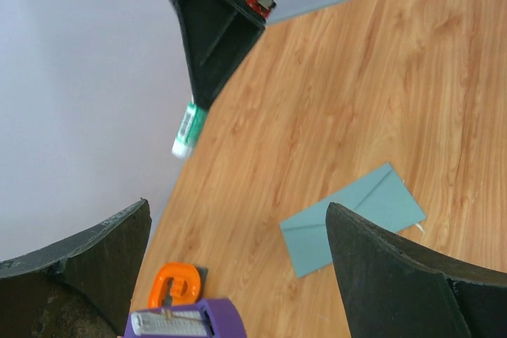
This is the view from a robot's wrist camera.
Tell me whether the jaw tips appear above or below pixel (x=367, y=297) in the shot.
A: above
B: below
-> A
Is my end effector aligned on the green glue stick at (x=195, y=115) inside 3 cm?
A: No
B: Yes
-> A
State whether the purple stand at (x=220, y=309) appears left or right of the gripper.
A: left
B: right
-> A
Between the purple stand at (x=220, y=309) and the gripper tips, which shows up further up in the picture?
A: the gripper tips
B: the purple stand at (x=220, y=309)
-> A
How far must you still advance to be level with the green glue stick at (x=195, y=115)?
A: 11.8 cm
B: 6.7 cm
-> A
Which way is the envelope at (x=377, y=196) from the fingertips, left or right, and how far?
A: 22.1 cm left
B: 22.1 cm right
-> B
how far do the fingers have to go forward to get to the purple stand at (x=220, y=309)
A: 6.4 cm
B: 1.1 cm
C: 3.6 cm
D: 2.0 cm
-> A
